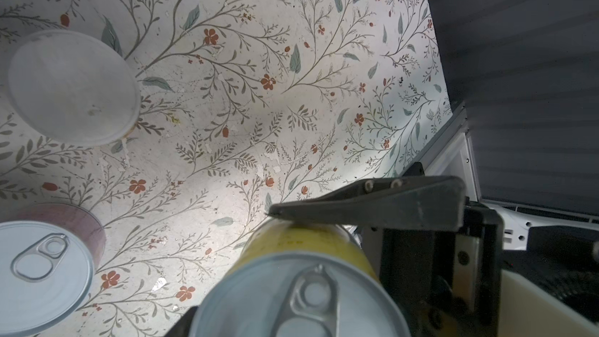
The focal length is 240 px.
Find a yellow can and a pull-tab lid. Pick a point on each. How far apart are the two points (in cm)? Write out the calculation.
Yellow can: pixel (289, 238), depth ≈ 8.7 cm
Pull-tab lid: pixel (21, 265), depth ≈ 15.9 cm
Offset across the image ≈ 18.2 cm
Depth offset = 15.9 − 8.7 = 7.2 cm
Distance = √(offset across the image² + depth offset²) = √(18.2² + 7.2²) = 19.6 cm
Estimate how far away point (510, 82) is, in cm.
48.1
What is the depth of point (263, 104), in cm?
30.0
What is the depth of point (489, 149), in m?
0.583
